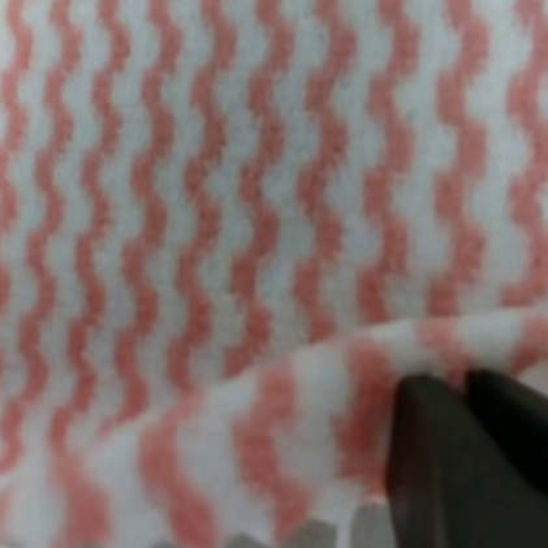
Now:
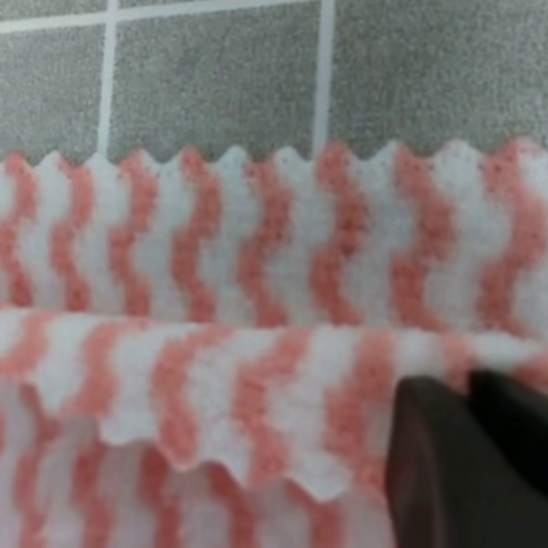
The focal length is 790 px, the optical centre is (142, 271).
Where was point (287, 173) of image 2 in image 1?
out of view
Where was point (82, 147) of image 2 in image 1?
out of view
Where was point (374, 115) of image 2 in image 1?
out of view
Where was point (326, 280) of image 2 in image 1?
[393, 3]
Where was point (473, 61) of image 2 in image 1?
out of view
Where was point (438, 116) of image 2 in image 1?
out of view
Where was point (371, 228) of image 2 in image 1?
out of view
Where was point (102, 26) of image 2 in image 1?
out of view
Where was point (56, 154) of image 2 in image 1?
out of view
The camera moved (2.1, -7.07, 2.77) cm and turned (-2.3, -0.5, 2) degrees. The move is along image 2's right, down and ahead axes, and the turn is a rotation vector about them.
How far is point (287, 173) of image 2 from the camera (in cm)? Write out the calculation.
Same point in image 1: out of view, so can't triangulate
Depth ≈ 15.2 cm
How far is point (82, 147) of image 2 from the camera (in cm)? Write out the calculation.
Same point in image 1: out of view, so can't triangulate
Depth ≈ 17.2 cm
